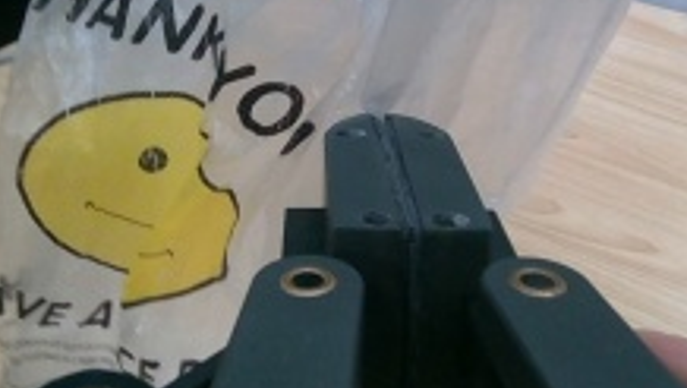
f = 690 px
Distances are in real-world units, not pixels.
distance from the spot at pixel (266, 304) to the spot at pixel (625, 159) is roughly 36.8 centimetres
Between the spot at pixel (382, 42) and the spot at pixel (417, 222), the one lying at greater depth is the spot at pixel (382, 42).
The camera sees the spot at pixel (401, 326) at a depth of 8.3 centimetres.
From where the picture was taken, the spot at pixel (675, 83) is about 44.5 centimetres away.
